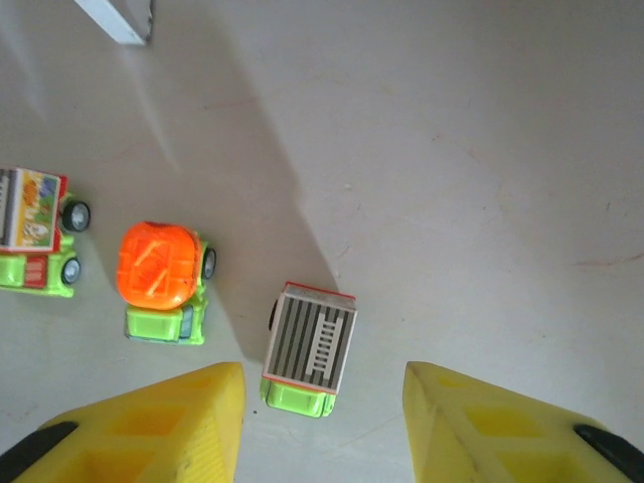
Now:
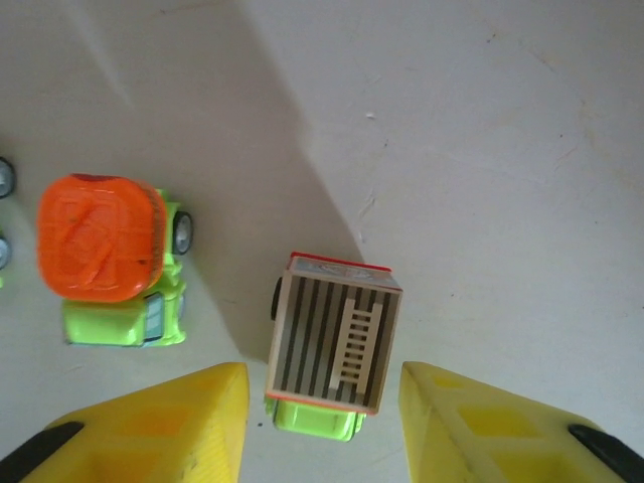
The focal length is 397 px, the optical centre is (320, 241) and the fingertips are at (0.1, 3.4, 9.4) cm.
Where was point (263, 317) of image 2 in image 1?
[262, 328]
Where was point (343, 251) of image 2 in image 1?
[324, 283]
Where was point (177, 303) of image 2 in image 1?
[201, 314]
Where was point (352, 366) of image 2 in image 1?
[321, 360]
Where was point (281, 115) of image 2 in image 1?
[284, 182]
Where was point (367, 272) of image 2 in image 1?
[337, 297]
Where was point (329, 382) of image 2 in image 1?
[305, 370]
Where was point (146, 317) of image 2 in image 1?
[182, 321]
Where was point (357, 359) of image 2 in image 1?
[325, 355]
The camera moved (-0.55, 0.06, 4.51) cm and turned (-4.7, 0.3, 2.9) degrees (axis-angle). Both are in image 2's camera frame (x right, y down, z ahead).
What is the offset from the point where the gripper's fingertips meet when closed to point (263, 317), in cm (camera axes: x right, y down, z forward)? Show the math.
Match in image 1: (262, 328)
Lens distortion: small
With the camera's turn undone = (262, 328) rotated by (4.7, -0.3, -2.9) degrees = (264, 297)
Shift in y = 297 - 317 = -20 px
Pixels from centre = 297 - 241 = 56 px
Depth = (focal length * move down - pixels from centre * move ahead) / shift = (397 * 0.06 - 56 * 4.51) / (-20) = (23.82 - 252.56) / (-20) = -228.74 / (-20) = 11.4 cm
Right of the camera = (x - centre x) * depth / focal length = (263 - 320) * 11.4 / 397 = -1.6 cm
Down from the camera = (y - centre y) * depth / focal length = (317 - 241) * 11.4 / 397 = 2.2 cm
From the fingertips = (right, down, depth) - fingertips = (-1.6, 2.2, 11.4) - (0.1, 3.4, 9.4) = (-1.7, -1.2, 2.0) cm
Would closing now pinch that exact spot? no
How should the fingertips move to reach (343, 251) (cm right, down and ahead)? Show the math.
Match in image 1: (324, 283)
Lens distortion: small
With the camera's turn undone = (324, 283) rotated by (4.7, -0.3, -2.9) degrees = (323, 250)
Shift in x = 323 - 343 = -20 px
Pixels from centre = 323 - 320 = 3 px
Depth = (focal length * move right - pixels from centre * move ahead) / shift = (397 * (-0.55) - 3 * 4.51) / (-20) = (-218.35 - 13.53) / (-20) = -231.88 / (-20) = 11.6 cm
Right of the camera = (x - centre x) * depth / focal length = (343 - 320) * 11.6 / 397 = 0.7 cm
Down from the camera = (y - centre y) * depth / focal length = (251 - 241) * 11.6 / 397 = 0.3 cm
From the fingertips = (right, down, depth) - fingertips = (0.7, 0.3, 11.6) - (0.1, 3.4, 9.4) = (0.6, -3.1, 2.2) cm
Would closing now pinch that exact spot? no
